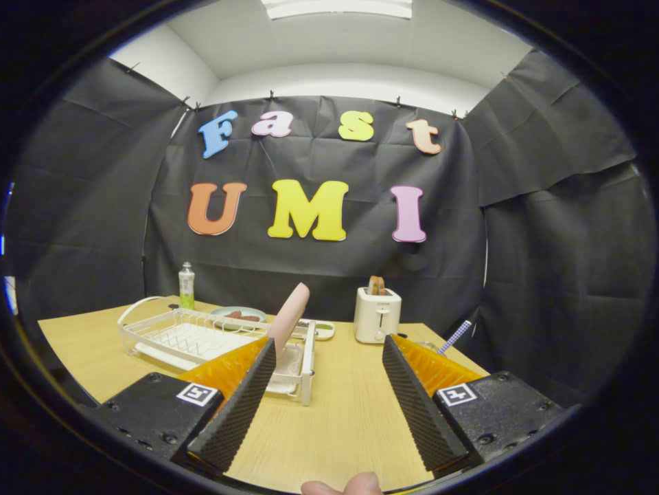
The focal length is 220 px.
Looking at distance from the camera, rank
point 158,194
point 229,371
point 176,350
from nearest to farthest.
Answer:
point 229,371 → point 176,350 → point 158,194

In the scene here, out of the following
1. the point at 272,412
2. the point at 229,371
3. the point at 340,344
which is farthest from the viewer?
the point at 340,344

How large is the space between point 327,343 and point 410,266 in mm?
577

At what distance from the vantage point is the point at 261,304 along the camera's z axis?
36.81 inches

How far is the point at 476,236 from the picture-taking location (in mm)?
943

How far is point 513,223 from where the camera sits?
72.1 centimetres

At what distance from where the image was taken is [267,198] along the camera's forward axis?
98.7cm

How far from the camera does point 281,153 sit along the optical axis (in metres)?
0.997

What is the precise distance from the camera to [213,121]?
97.4cm

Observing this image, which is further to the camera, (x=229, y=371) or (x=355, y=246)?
(x=355, y=246)

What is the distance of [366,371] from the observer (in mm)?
414

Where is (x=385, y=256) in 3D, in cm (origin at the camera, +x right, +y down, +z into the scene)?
(25.1, 4.7, 97.2)

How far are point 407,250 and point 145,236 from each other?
52.91 inches

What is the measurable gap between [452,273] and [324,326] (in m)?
0.675

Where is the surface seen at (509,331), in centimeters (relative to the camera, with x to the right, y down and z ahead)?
(78.8, 41.2, 64.6)

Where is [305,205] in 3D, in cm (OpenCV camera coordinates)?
(-10.8, -22.2, 99.4)

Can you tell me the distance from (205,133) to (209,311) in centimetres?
110.9

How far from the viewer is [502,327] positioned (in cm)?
69.6

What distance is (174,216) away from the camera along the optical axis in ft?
3.018

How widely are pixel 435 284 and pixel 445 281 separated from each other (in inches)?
2.25

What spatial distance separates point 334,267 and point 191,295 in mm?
608

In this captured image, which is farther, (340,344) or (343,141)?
(343,141)

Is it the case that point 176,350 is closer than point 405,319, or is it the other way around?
point 176,350
